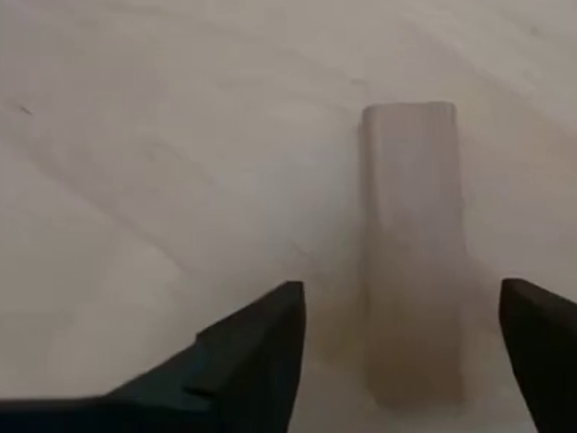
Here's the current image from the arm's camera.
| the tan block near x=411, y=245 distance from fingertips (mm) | 29 |
